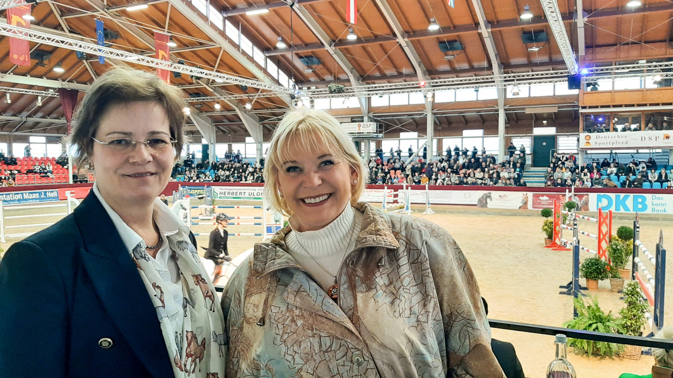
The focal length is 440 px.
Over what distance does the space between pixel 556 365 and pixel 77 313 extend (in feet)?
5.90

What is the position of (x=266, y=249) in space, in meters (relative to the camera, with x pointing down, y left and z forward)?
(0.20, 0.24, 1.47)

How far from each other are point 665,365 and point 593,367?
2.43 m

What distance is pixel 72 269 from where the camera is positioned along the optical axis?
3.60ft

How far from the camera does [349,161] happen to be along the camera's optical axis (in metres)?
1.54

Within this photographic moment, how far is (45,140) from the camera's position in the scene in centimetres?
3169

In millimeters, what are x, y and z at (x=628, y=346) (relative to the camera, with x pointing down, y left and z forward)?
(1588, -2941, 4410)

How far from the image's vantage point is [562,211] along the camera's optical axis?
30.6 ft

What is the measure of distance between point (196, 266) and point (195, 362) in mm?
301

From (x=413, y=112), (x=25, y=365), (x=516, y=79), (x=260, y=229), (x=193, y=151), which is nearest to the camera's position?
(x=25, y=365)

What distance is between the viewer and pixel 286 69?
22.7 metres

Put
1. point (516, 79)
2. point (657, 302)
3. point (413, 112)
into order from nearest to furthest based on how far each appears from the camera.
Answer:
point (657, 302) → point (516, 79) → point (413, 112)

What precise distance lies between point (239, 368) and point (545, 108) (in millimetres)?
23288

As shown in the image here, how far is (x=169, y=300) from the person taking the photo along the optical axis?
1.27m

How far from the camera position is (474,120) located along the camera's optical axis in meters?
24.9

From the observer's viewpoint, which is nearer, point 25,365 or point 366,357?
point 25,365

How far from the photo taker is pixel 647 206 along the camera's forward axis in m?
14.4

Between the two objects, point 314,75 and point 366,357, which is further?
point 314,75

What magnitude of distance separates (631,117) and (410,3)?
36.8ft

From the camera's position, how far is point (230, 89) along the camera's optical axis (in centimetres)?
2492

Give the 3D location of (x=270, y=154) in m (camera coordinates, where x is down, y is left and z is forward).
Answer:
(-0.12, 0.23, 1.53)

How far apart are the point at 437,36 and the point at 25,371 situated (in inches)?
741

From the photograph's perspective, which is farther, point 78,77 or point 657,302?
point 78,77
